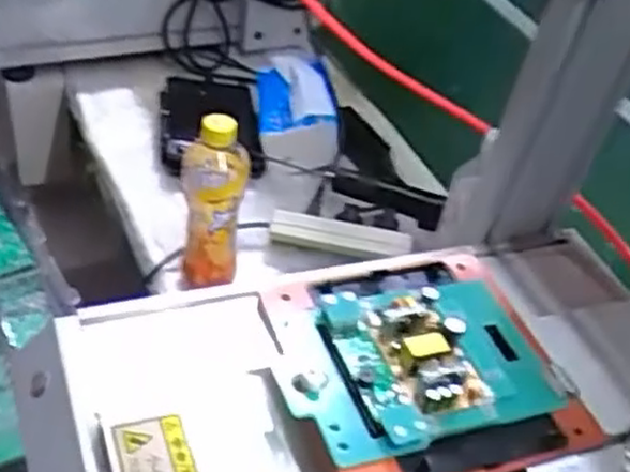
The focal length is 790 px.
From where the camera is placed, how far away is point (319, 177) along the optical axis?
1.02 m

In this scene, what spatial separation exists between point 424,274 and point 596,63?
233mm

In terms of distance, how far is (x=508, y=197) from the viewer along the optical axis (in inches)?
32.69

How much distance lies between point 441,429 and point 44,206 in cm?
94.2

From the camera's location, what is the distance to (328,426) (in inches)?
20.77

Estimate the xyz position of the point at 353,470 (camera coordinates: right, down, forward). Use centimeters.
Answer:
(2.5, 15.3, 51.4)

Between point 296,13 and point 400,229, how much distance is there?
1.267ft

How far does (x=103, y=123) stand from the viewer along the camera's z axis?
1.06 metres

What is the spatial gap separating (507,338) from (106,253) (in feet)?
2.69

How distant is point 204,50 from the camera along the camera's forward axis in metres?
1.22

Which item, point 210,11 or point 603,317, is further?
point 210,11

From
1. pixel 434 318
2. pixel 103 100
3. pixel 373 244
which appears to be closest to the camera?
pixel 434 318

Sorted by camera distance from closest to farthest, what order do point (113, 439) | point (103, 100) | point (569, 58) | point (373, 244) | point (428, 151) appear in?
point (113, 439)
point (569, 58)
point (373, 244)
point (103, 100)
point (428, 151)

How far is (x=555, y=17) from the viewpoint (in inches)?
26.95

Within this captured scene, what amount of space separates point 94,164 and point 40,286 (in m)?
0.18

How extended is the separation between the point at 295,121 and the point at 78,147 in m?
0.31

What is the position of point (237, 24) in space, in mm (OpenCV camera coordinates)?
(-121, -328, 1230)

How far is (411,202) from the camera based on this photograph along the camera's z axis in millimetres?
959

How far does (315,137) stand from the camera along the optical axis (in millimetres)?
1026

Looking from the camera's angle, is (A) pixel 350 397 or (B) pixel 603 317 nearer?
(A) pixel 350 397

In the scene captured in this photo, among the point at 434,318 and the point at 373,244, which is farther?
the point at 373,244

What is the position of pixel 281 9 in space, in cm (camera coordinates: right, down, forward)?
(-5.0, -32.8, 115.7)

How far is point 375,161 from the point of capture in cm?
110.6
